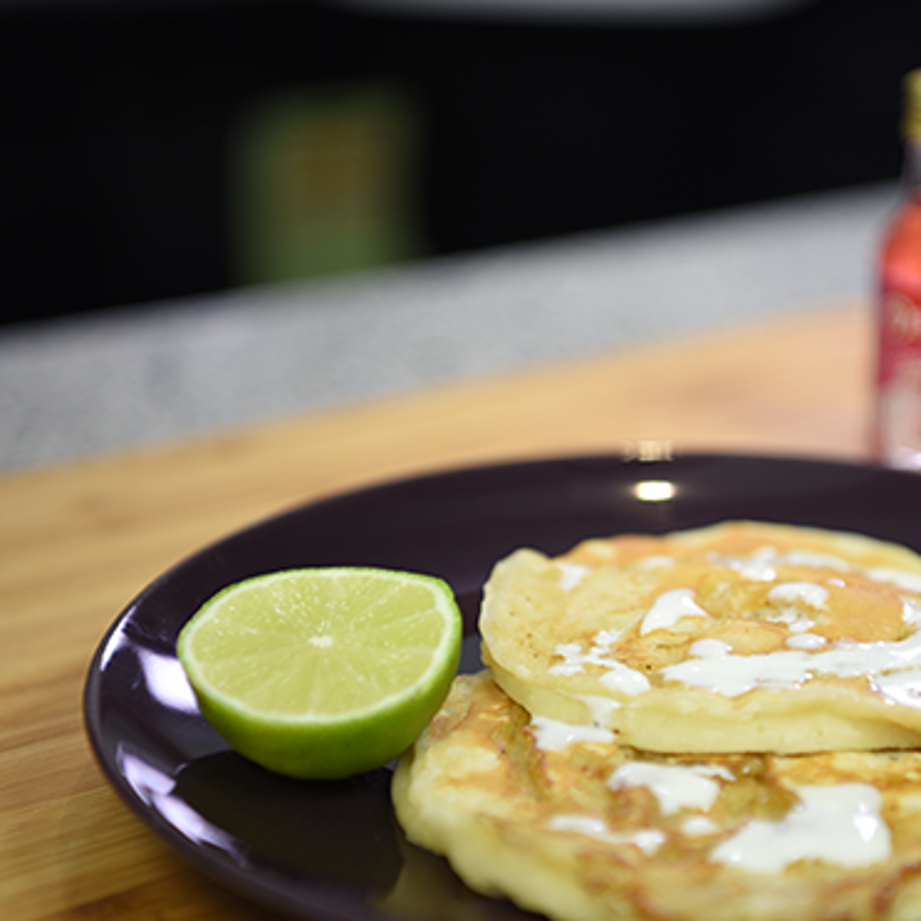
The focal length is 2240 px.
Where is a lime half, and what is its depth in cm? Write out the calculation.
Pixel: (323, 667)
Edge pixels: (191, 682), (459, 647)
Size in the image = √((459 - 191)² + (682 - 647)²) = 270 px
Physical size ≈ 4.9 cm
Depth = focal length · physical size / size in the image = 2240 · 4.9 / 270 = 40.7 cm
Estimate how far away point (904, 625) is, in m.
0.438
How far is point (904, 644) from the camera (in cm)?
42.9
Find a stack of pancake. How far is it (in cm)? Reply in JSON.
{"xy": [746, 741], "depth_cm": 40.4}
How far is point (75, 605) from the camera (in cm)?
50.4
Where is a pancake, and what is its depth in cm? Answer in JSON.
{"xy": [739, 828], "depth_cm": 38.5}
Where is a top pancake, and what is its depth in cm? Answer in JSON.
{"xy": [758, 642], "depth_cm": 42.8}
